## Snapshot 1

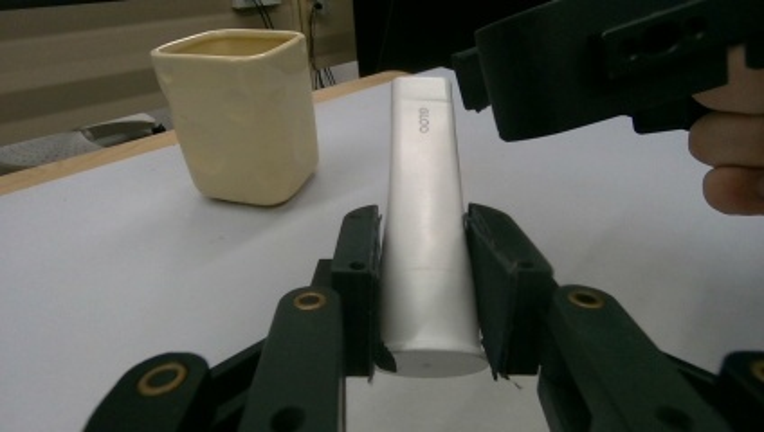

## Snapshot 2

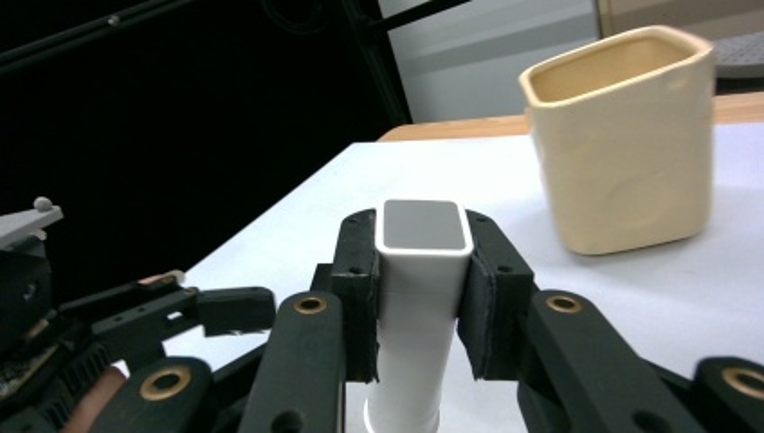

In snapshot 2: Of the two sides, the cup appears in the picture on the right.
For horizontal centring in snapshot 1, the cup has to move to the right.
